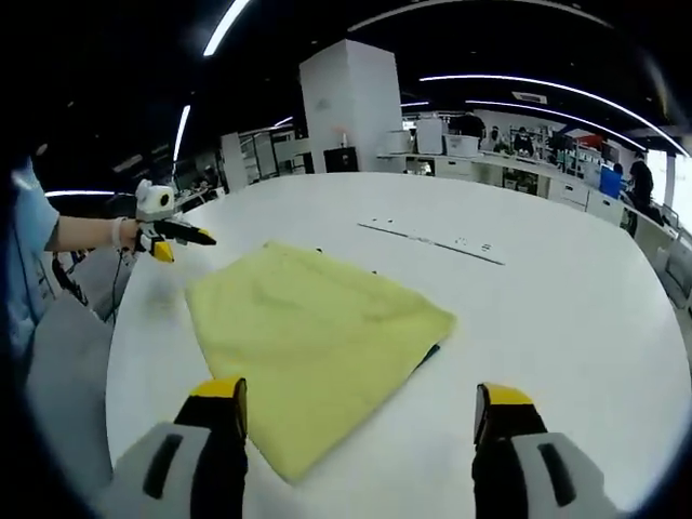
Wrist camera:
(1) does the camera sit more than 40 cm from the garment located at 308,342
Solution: no
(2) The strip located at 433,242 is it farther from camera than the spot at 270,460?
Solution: yes
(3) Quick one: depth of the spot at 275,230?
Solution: 50.0 cm
